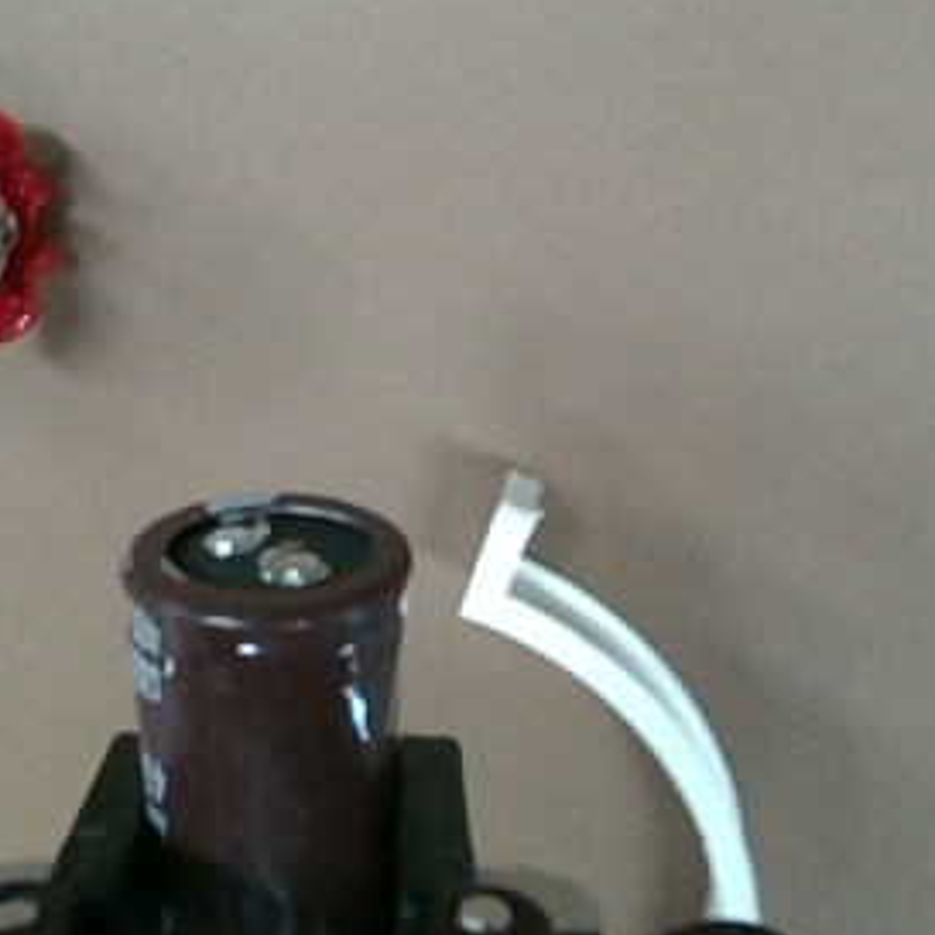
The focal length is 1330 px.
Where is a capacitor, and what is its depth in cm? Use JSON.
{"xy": [265, 597], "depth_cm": 13.2}
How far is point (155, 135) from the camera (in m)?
0.288
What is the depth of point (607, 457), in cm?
28.5
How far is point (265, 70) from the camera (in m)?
0.282
